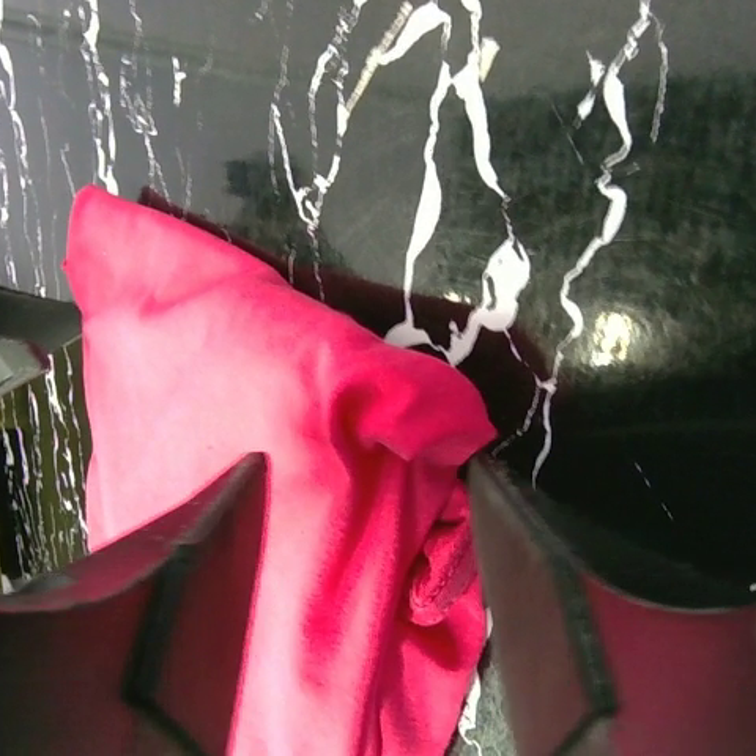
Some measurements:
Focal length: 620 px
From where this photo was taken, how far away is the cloth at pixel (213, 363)?

18.0 cm

How far do I need to slide sideways to line up with the cloth?

left by 4.5 cm

